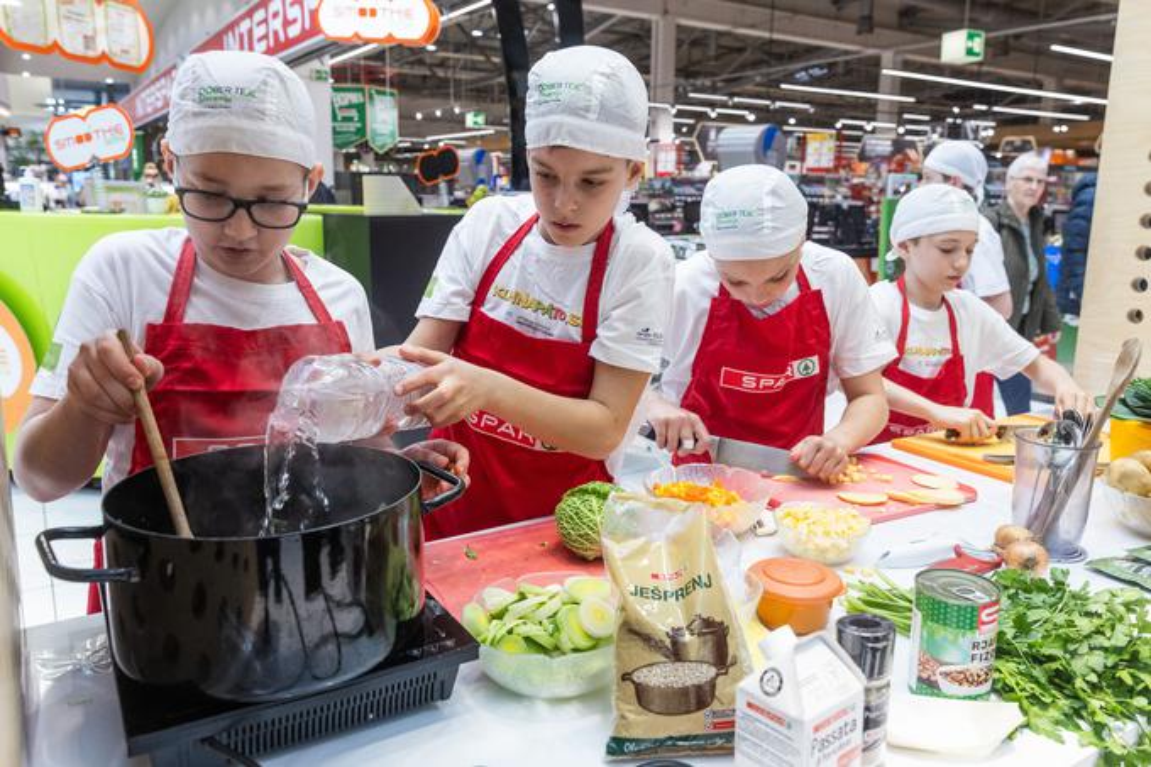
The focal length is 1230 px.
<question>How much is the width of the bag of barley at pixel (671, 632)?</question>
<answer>Approx. 12.9 cm.</answer>
